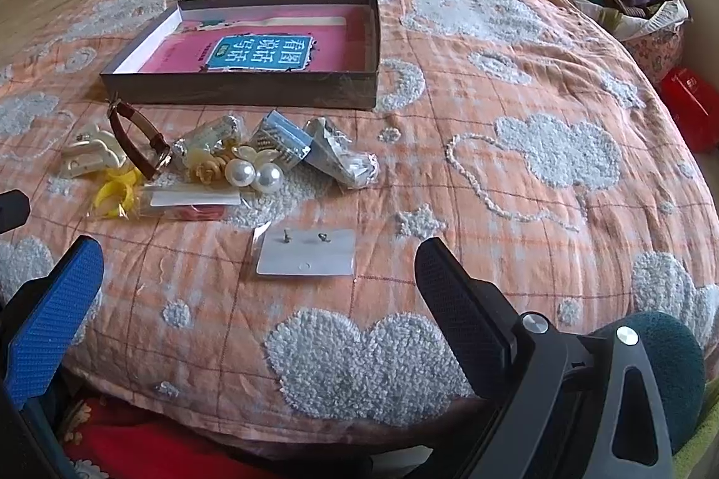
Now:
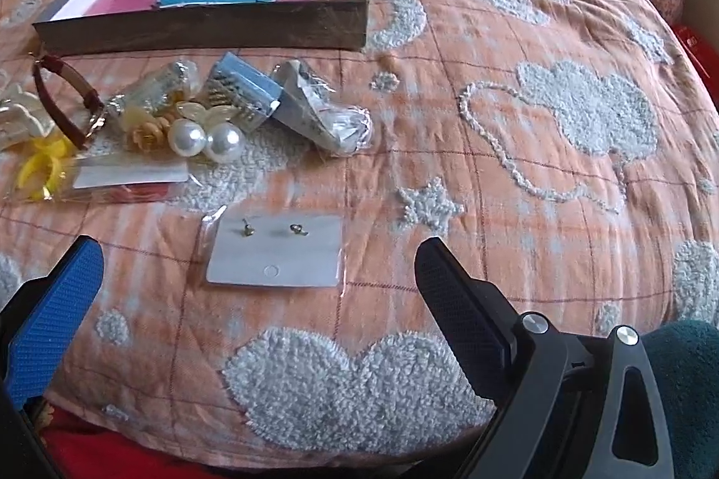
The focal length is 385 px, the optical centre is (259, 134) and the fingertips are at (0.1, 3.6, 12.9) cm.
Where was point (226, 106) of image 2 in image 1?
[271, 150]
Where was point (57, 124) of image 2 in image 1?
[129, 158]
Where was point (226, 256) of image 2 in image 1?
[270, 257]
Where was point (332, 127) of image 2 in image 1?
[349, 167]
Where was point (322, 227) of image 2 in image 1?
[341, 237]
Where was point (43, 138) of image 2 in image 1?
[117, 169]
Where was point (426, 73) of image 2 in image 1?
[421, 128]
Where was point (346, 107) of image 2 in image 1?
[359, 153]
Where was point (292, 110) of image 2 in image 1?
[319, 155]
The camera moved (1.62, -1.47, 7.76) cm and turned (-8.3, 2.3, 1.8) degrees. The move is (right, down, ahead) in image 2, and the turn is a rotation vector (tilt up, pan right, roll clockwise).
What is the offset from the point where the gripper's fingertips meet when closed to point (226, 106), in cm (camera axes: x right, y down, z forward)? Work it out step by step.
Same point in image 1: (271, 150)
Lens distortion: small
Corrected for the turn = (271, 150) rotated by (8.3, -2.3, -1.8) degrees = (255, 94)
Disparity in x = 255 - 226 = 29 px
Pixels from centre = 255 - 259 = -4 px
Depth = (focal length × move right - pixels from centre × move ahead) / disparity = (385 × 1.62 - (-4) × 7.76) / 29 = (623.7 - (-31.04)) / 29 = 654.74 / 29 = 22.6 cm
Right of the camera = (x - centre x) × depth / focal length = (226 - 259) × 22.6 / 385 = -1.9 cm
Down from the camera = (y - centre y) × depth / focal length = (106 - 134) × 22.6 / 385 = -1.6 cm
From the fingertips = (right, down, depth) - fingertips = (-1.9, -1.6, 22.6) - (0.1, 3.6, 12.9) = (-2.0, -5.2, 9.7) cm
Between the fingers? no
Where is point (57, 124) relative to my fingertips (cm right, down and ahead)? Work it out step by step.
Same point in image 1: (129, 158)
Lens distortion: too large to triangulate
Depth ≈ 25.0 cm
Right of the camera ≈ -14.6 cm
Down from the camera ≈ -0.7 cm
From the fingertips = (right, down, depth) - fingertips = (-14.6, -0.7, 25.0) - (0.1, 3.6, 12.9) = (-14.7, -4.3, 12.1) cm
Between the fingers? no
